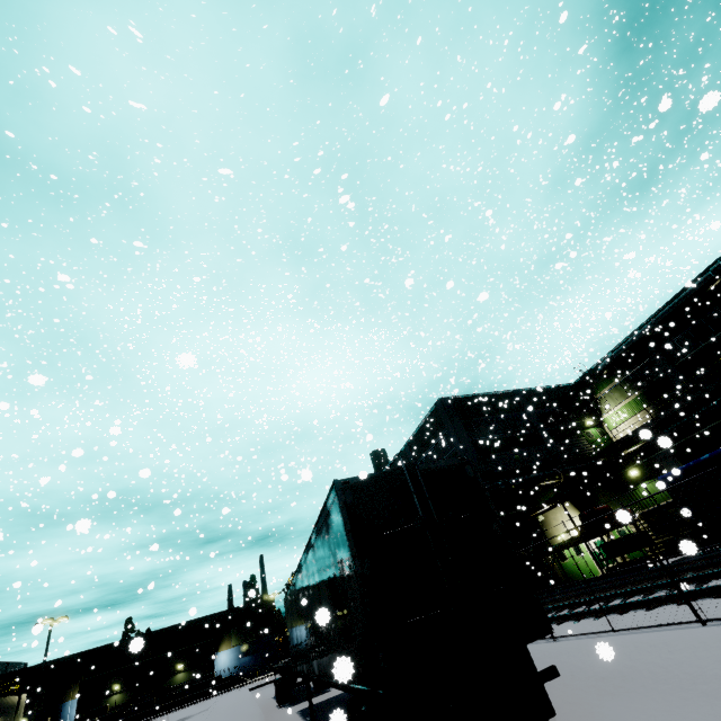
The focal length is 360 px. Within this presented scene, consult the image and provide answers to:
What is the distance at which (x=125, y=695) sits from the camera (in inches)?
1971

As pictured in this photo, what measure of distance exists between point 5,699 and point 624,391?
2220 inches

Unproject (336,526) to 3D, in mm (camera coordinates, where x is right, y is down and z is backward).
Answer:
(-415, 2848, -6180)

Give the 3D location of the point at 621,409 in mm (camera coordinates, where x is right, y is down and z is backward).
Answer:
(23602, 4435, -32625)

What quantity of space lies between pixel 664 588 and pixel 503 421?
72.0 ft

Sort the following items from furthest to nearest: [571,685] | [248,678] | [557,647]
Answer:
[248,678] → [557,647] → [571,685]

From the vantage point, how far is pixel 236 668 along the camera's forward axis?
199 ft

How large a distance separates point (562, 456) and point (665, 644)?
26769 mm

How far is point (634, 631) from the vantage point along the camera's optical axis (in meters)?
7.72

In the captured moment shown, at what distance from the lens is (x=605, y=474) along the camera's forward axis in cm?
3036

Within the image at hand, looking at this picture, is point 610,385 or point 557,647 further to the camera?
point 610,385

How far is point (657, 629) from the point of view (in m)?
7.30

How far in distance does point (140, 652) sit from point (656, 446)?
78.0 meters

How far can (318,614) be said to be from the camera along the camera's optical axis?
157 inches

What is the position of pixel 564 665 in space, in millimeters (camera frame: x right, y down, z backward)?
(4360, 6498, -7688)

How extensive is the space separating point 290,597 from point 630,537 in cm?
1549

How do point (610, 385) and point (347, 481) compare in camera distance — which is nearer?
point (347, 481)

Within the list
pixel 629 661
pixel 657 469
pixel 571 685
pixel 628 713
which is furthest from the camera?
pixel 657 469

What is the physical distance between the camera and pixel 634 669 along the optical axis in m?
6.20

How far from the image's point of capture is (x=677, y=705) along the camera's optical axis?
4.85 meters

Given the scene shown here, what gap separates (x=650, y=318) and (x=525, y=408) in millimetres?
12354

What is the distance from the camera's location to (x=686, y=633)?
6387 millimetres

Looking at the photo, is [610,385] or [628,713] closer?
[628,713]
